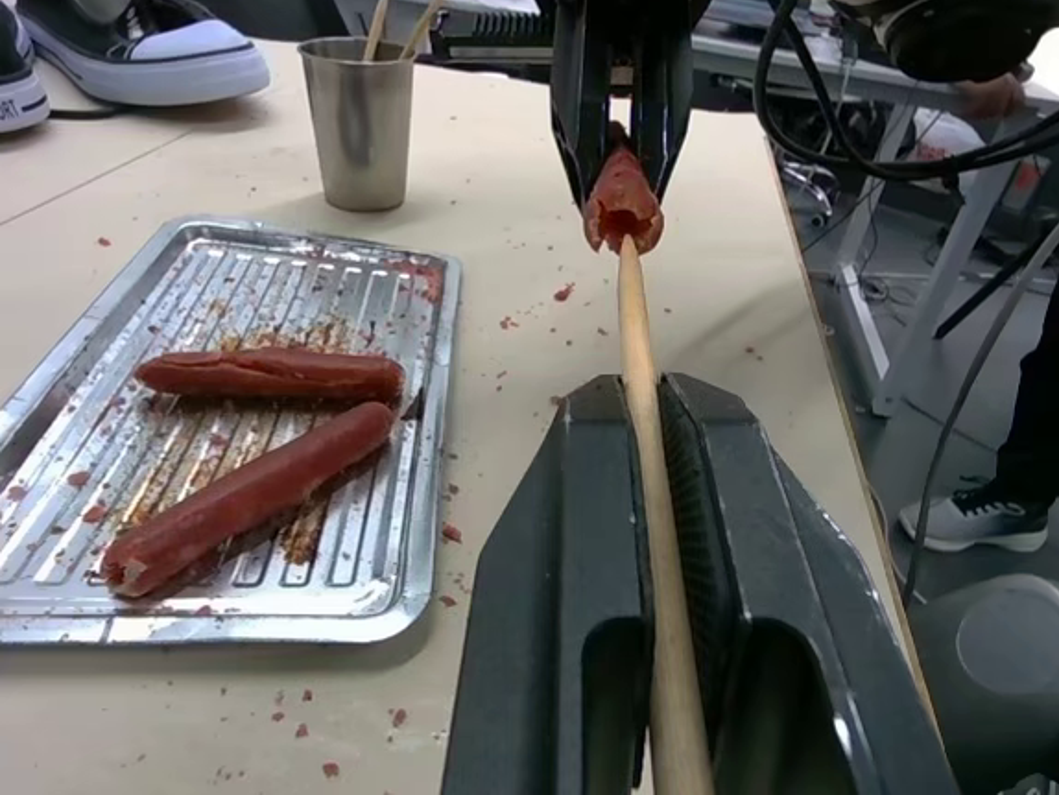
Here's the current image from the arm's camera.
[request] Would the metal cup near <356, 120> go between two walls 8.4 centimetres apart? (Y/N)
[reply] Y
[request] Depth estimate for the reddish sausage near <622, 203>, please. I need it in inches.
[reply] about 5.9 inches
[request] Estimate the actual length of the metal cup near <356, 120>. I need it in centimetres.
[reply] about 10.5 centimetres
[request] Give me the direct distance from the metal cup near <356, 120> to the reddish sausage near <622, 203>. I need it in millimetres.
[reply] about 308 millimetres
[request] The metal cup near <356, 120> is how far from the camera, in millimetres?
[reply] about 407 millimetres
